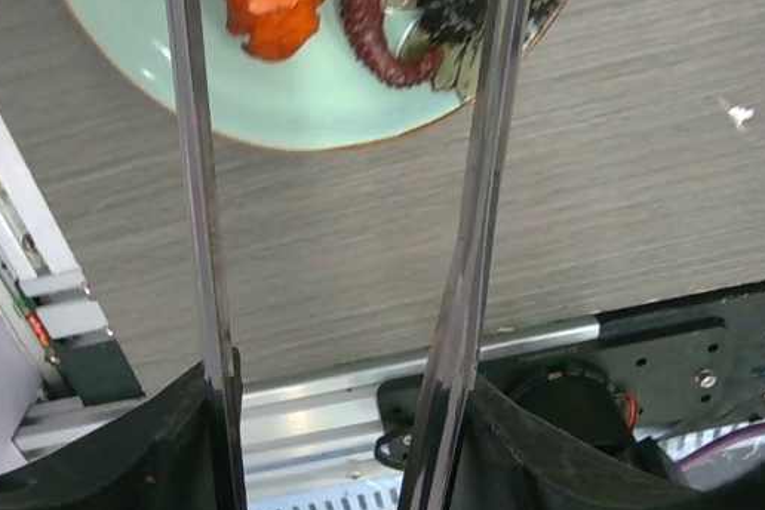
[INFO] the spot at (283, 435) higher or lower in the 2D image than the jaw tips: Lower
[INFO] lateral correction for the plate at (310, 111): Left
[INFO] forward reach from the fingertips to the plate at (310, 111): 0.138m
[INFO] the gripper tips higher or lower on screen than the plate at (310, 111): Lower
